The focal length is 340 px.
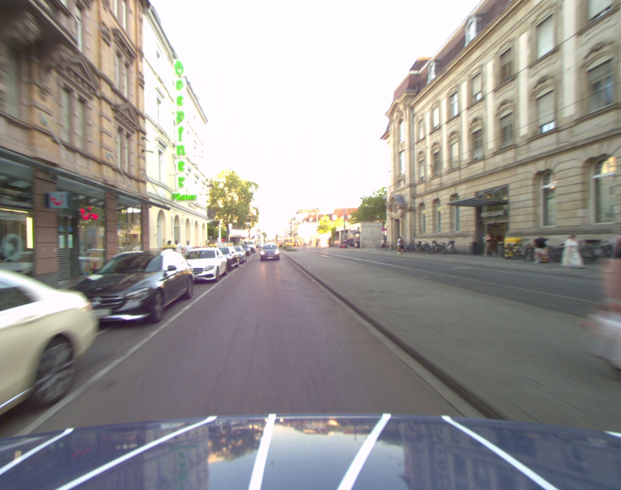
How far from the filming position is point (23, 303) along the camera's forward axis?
3.03 metres

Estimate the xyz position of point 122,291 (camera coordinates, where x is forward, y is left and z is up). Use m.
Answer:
(6.20, 3.69, -0.90)

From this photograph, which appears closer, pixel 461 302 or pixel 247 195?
pixel 461 302

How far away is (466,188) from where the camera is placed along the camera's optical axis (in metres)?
30.7

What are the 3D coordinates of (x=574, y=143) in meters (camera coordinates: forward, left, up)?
(20.53, -14.35, 5.60)

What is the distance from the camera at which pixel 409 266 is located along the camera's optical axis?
19.6 metres

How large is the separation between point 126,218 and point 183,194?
27.9ft

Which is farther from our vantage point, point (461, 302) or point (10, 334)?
point (461, 302)

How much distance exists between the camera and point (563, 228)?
2126 cm

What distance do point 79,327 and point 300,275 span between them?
1278cm

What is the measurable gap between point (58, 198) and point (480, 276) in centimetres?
1542

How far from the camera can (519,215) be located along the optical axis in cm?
2472

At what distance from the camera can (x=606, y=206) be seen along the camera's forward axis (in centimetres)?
1966

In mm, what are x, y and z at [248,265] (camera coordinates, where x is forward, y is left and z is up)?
(24257, 4669, -1516)

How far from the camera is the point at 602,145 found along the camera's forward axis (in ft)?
61.9

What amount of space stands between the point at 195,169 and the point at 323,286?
81.6 ft

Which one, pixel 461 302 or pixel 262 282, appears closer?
pixel 461 302

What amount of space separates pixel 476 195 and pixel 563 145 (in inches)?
332

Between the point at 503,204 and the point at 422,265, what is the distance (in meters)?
11.0

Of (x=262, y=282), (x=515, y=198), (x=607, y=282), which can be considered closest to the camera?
(x=607, y=282)

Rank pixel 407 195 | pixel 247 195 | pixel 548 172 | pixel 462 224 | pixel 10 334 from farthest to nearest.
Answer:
pixel 247 195 > pixel 407 195 > pixel 462 224 > pixel 548 172 > pixel 10 334

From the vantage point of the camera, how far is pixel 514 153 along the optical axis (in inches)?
983

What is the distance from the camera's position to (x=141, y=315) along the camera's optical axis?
6.01 metres
